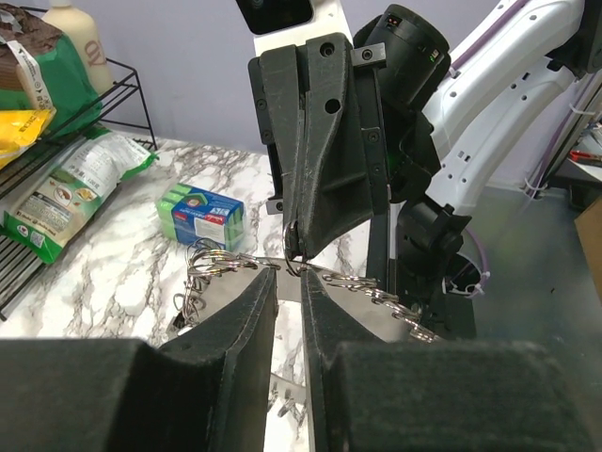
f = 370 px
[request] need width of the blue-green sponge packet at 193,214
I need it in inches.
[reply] 3.4
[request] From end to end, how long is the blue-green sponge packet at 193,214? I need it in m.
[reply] 0.138
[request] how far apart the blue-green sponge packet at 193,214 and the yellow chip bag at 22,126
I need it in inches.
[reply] 9.5
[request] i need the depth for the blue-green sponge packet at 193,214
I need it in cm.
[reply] 54.8
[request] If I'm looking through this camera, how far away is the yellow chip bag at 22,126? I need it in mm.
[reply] 469
